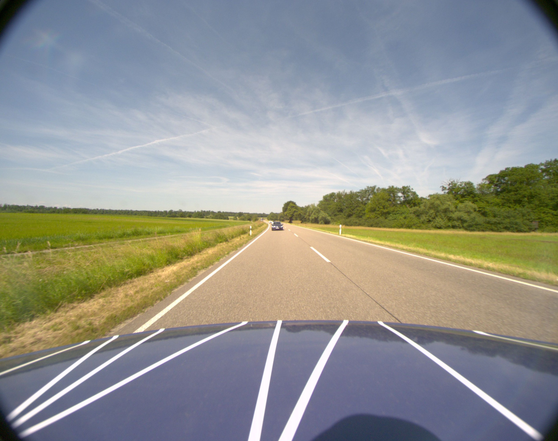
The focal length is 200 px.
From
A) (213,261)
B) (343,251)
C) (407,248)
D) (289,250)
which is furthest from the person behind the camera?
(407,248)

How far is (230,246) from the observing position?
540 inches

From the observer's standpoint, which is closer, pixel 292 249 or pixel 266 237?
pixel 292 249

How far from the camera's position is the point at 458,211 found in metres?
65.1

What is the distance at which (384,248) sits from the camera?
36.0 ft

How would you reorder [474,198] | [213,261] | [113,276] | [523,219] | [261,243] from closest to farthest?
[113,276]
[213,261]
[261,243]
[523,219]
[474,198]

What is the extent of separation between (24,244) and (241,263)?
11.5 m

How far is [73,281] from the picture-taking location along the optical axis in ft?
15.7

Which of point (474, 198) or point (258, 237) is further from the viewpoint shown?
point (474, 198)

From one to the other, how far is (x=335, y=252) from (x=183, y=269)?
22.7 ft

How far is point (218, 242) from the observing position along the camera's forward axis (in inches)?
578

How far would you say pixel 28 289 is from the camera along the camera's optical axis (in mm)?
3860

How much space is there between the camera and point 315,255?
30.2ft

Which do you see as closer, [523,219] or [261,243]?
[261,243]

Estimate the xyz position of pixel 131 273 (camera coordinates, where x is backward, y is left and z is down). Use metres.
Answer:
(-5.97, 4.52, 1.55)

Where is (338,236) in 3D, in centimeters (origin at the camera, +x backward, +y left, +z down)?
(-2000, -599, 137)

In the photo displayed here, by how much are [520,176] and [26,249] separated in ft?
365

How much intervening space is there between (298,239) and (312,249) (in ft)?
20.6

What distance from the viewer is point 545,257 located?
42.3 ft

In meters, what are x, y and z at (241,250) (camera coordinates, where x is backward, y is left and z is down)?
(-11.58, 2.30, 1.63)

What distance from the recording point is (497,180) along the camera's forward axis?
252 ft

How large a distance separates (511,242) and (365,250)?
27967 mm

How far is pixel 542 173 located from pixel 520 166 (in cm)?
1923
